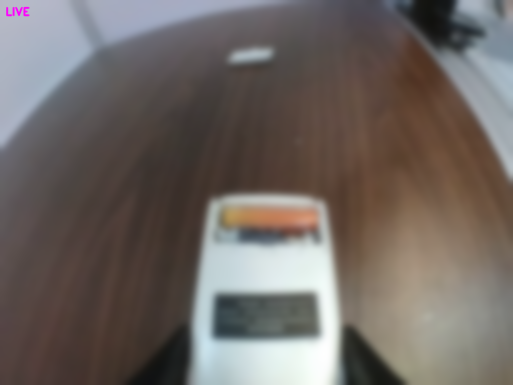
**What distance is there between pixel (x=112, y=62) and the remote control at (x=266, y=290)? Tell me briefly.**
My estimate is 52.7 centimeters.

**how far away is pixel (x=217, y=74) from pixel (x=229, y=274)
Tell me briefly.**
It's about 24.0 centimeters.

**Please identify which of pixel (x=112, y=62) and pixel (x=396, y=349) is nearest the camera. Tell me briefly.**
Pixel (x=396, y=349), I think.

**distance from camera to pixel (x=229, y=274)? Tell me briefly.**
Depth: 9.8 centimeters.

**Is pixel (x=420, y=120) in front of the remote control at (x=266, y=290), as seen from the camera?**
No.

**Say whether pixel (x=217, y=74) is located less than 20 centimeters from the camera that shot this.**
No.

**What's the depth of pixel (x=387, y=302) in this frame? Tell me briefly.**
11.1 centimeters, roughly.

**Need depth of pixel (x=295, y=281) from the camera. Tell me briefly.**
Estimated at 9.6 centimeters.

